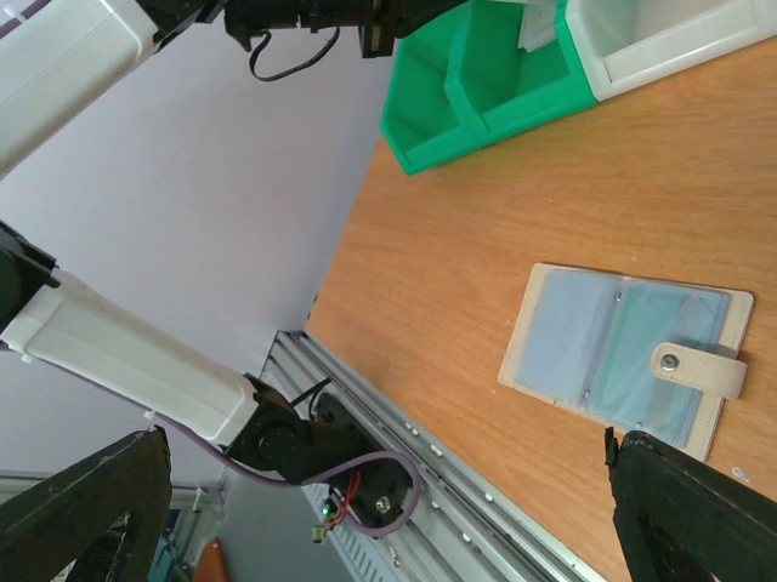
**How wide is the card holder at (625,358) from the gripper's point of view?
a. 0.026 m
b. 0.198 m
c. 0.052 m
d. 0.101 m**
d

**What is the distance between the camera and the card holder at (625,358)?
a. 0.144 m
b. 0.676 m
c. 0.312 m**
c

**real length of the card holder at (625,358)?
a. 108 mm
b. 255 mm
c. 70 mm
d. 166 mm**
d

